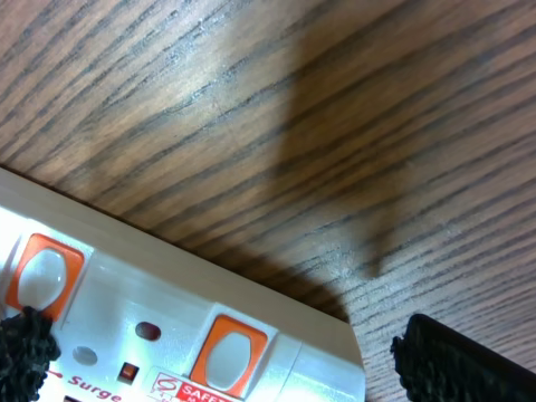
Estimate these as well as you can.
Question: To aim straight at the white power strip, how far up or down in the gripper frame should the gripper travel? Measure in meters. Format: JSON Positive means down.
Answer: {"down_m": 0.002}

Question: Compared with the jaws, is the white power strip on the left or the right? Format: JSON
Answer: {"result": "left"}

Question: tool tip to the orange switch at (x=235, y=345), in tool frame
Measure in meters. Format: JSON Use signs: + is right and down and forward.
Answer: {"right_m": 0.001, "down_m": 0.006, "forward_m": 0.001}

